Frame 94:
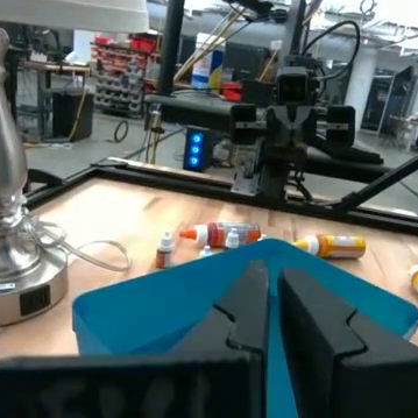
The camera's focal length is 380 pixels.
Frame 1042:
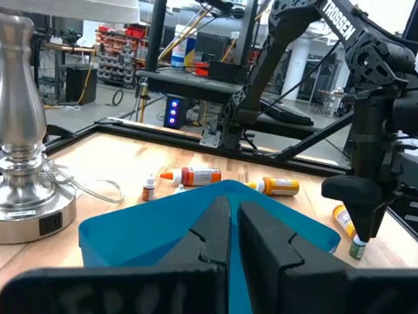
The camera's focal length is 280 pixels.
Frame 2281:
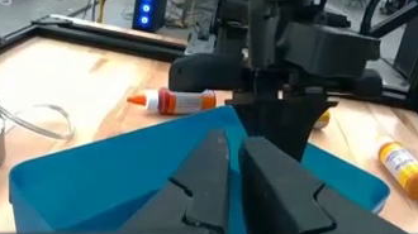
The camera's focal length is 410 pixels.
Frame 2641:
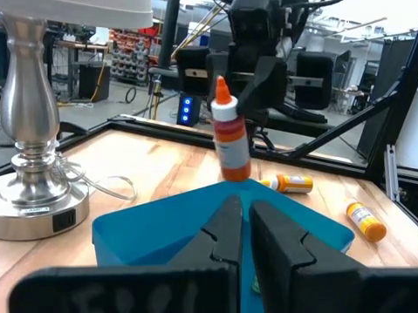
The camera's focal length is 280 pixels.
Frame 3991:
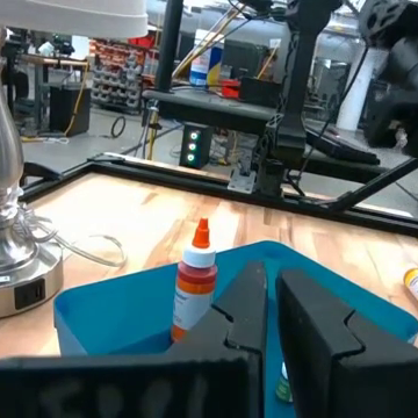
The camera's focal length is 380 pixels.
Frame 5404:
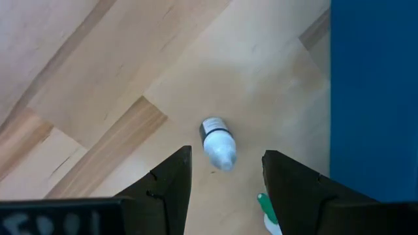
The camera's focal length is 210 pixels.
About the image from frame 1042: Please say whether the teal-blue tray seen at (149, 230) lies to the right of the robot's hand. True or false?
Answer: false
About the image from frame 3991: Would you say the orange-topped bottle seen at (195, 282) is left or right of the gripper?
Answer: Left, that's it.
